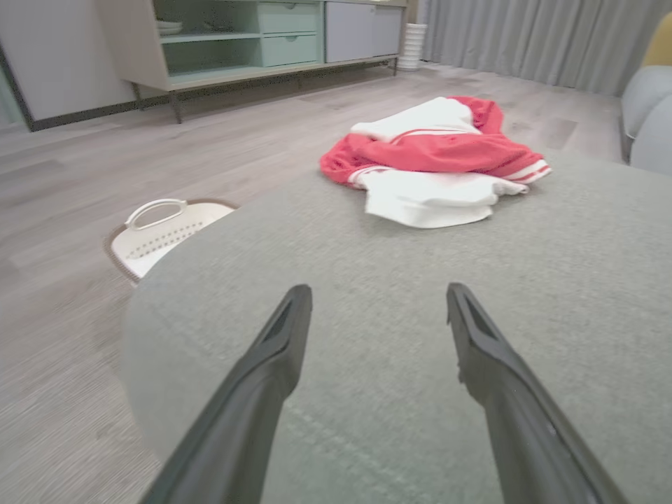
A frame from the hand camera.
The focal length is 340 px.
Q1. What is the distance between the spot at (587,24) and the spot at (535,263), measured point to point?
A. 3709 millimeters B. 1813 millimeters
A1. A

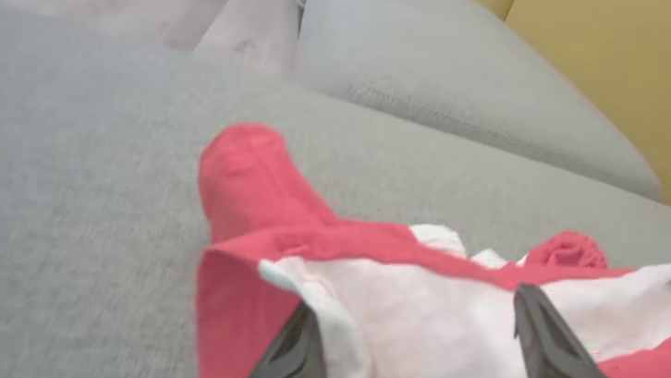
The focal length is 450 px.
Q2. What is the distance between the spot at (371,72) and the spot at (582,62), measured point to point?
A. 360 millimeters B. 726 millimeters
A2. B

